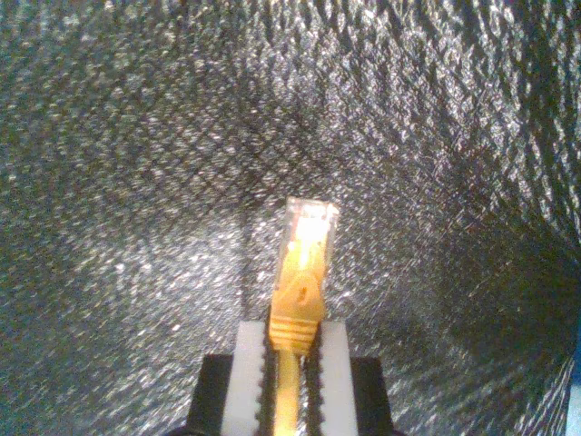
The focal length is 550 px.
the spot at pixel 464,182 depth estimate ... 12 in
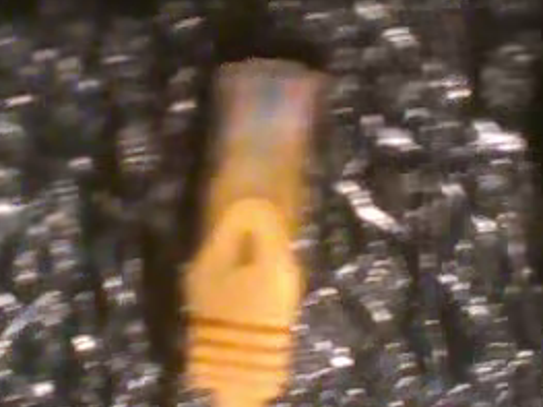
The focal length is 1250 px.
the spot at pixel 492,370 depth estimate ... 6 in
